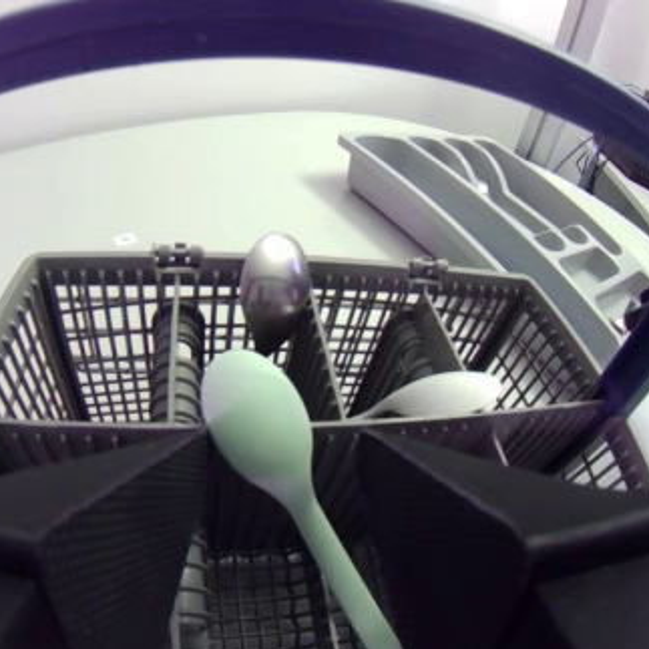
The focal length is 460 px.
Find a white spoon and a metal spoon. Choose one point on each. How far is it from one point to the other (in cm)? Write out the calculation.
White spoon: at (435, 394), depth ~ 15.0 cm
Metal spoon: at (276, 282), depth ~ 16.4 cm
Difference across the image ~ 6.8 cm
Depth difference = 16.4 - 15.0 = 1.4 cm
Straight-line distance = sqrt(difference across the image**2 + depth difference**2) = sqrt(6.8**2 + 1.4**2) = 6.9 cm
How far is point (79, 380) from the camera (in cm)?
20.5
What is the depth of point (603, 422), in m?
0.143
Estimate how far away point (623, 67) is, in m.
1.225
